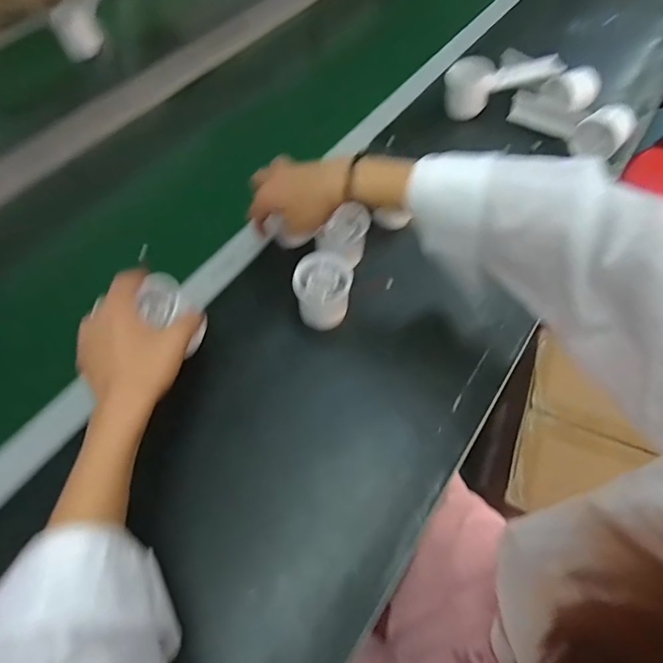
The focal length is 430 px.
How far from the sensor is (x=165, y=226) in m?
0.90

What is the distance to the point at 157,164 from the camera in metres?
0.86

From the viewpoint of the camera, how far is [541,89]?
0.63m

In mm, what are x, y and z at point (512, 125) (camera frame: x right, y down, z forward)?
(269, -307, 646)

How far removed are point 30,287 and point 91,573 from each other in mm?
658

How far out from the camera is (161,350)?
0.34 metres

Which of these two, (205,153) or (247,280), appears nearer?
(247,280)

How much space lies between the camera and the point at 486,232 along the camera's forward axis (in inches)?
12.64

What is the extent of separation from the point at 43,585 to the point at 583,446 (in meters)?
0.76

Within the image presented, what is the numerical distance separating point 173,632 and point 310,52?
1.50 metres

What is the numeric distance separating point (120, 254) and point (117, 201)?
100mm

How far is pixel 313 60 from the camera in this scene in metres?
1.32

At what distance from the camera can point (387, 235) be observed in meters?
0.48

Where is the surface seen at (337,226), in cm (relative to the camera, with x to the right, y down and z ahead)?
(0.6, -11.5, 47.7)

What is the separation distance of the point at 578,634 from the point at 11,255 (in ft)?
2.79

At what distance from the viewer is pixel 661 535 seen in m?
0.20

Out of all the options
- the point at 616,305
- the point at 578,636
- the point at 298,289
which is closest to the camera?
the point at 578,636

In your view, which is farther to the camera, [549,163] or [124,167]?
[124,167]

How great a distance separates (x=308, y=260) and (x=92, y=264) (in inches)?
22.82

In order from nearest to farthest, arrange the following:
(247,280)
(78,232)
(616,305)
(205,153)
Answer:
(616,305) → (247,280) → (78,232) → (205,153)

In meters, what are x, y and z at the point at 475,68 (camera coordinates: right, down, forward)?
(0.200, -0.365, 0.603)

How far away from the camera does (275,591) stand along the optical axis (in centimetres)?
46.7
